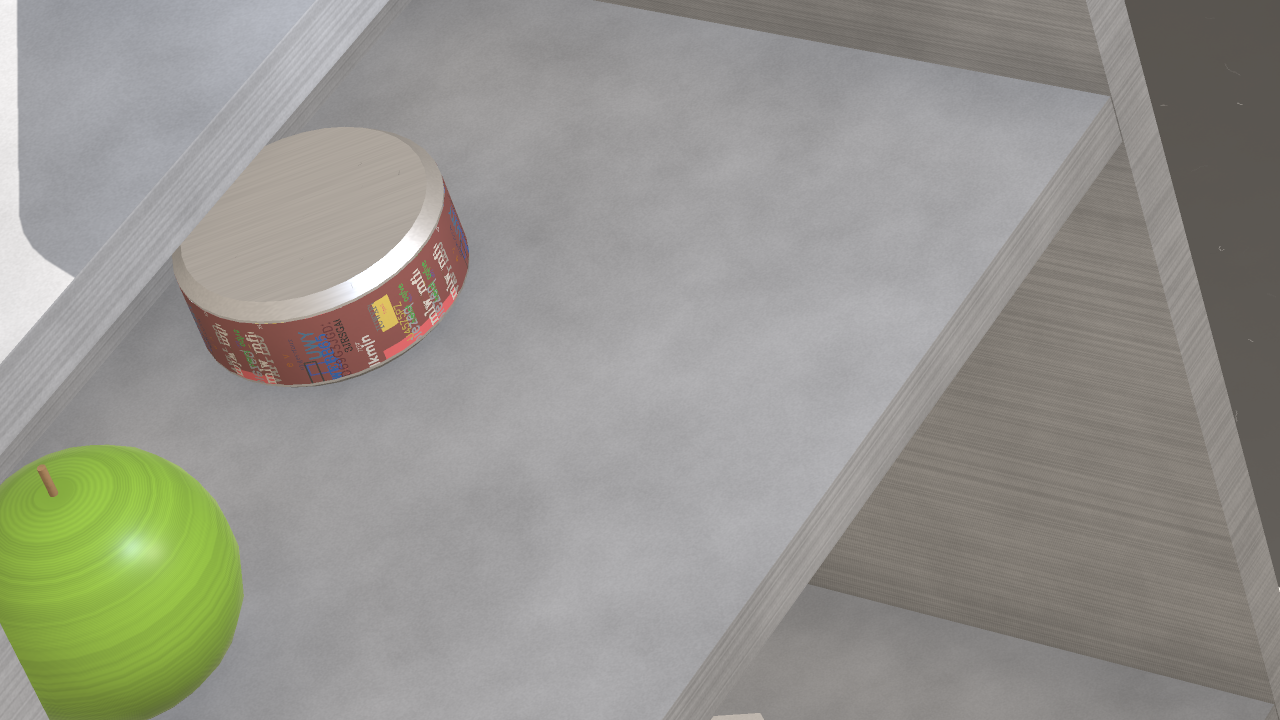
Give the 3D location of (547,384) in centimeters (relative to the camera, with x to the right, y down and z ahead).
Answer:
(-2.7, 0.7, 143.3)

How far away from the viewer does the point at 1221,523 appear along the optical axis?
62.17 inches

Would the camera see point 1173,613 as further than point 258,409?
Yes

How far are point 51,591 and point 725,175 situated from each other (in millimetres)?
268

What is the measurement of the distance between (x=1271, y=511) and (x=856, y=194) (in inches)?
12.82

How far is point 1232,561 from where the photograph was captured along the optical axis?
5.217 ft

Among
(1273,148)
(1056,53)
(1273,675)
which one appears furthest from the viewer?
(1273,148)

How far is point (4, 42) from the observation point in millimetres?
1158

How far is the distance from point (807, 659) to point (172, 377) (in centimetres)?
31.6

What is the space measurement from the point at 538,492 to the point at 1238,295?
1.587 feet

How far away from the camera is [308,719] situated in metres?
1.358

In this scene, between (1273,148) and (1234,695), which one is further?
(1273,148)

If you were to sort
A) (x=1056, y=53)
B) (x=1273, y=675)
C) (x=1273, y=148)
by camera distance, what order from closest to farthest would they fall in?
(x=1056, y=53) < (x=1273, y=675) < (x=1273, y=148)

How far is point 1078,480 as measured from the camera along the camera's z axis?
1.604 metres

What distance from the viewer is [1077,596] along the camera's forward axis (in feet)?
5.417

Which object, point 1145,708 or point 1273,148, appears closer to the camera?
point 1145,708

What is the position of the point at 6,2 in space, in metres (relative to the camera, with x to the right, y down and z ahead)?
(-0.151, -0.085, 1.170)

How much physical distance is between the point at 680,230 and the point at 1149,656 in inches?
11.04

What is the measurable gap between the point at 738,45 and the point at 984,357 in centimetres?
13.9

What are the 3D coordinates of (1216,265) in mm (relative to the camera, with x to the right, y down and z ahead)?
(214, -35, 1826)

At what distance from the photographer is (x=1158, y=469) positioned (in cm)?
157.7

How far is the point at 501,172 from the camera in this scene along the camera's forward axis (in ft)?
4.959

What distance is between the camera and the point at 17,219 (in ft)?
3.630
